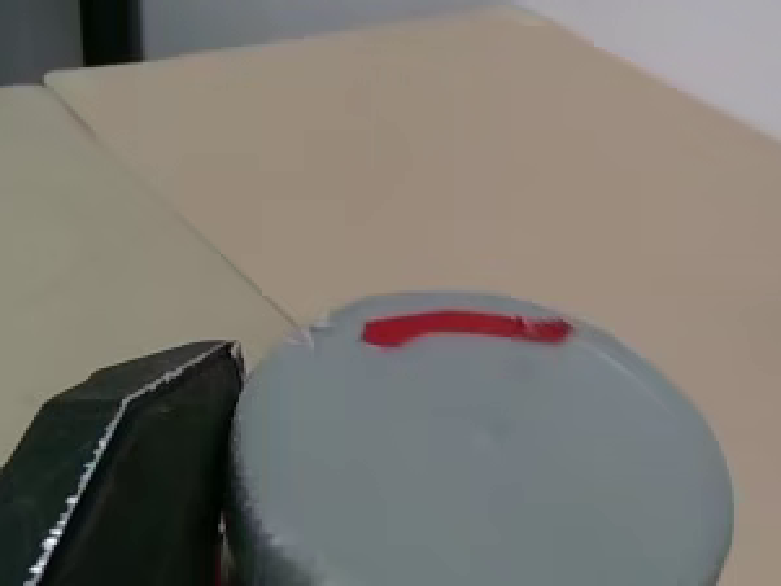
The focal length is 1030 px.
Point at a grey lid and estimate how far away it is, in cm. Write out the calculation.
Pixel: (478, 522)
Edges: (236, 492), (731, 518)
Size in pixels = sqrt((731 - 236)**2 + (518 - 492)**2) = 496 px
Real size ~ 4.0 cm
Distance from the camera = focal length * real size / size in pixels = 1030 * 4.0 / 496 = 8.3 cm
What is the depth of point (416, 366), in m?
0.086
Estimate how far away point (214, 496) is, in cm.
8.3
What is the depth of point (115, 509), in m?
0.066
